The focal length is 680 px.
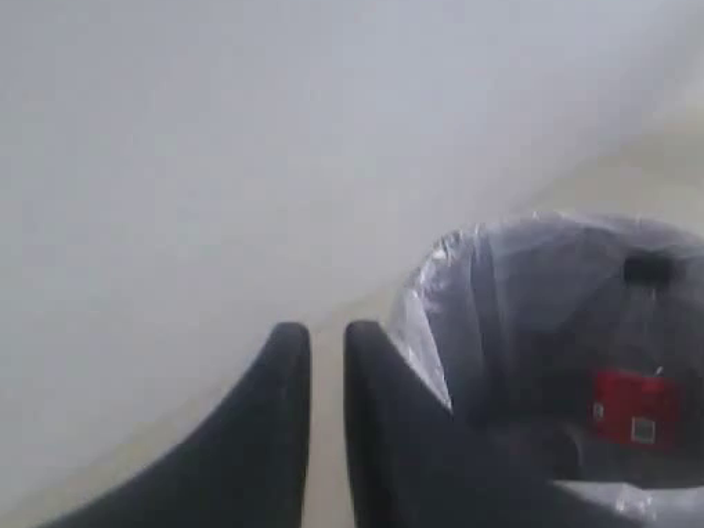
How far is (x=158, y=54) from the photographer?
510 mm

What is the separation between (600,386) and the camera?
0.496 meters

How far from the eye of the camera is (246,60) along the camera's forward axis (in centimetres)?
56.5

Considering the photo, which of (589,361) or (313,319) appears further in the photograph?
(313,319)

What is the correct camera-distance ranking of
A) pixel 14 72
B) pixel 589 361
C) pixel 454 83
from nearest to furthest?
pixel 14 72 → pixel 589 361 → pixel 454 83

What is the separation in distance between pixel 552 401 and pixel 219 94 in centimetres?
39.8

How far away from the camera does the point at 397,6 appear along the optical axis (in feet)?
2.088

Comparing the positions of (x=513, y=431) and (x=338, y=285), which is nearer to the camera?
(x=513, y=431)

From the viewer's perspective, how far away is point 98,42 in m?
0.476

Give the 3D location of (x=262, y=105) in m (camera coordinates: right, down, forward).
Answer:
(-0.081, -0.143, 0.605)

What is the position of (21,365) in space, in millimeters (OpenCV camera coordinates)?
(-290, 89, 601)

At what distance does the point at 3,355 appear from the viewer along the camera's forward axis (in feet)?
1.917

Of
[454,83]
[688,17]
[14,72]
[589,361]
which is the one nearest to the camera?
[14,72]

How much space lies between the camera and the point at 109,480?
69.4 centimetres

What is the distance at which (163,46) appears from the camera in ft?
1.668

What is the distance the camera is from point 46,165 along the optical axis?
1.674 feet

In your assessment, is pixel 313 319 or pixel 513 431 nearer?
pixel 513 431

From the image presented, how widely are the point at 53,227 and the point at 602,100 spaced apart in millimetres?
745

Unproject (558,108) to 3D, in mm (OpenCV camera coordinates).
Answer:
(272, -206, 900)

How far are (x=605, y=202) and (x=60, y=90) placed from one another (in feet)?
2.392

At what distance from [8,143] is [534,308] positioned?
1.399ft

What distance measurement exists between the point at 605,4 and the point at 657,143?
286 millimetres

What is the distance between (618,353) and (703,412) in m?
0.072
